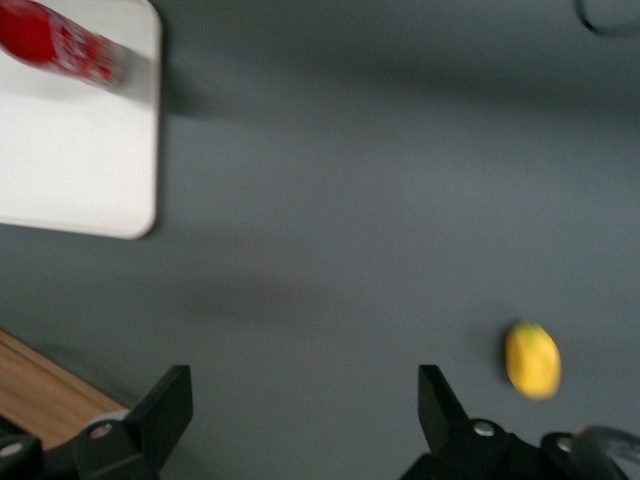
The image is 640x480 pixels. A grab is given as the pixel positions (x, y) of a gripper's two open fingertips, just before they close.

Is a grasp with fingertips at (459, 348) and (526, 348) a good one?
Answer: No

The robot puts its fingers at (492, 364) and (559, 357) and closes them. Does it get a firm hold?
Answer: Yes

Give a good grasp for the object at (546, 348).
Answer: [[496, 377], [557, 335]]

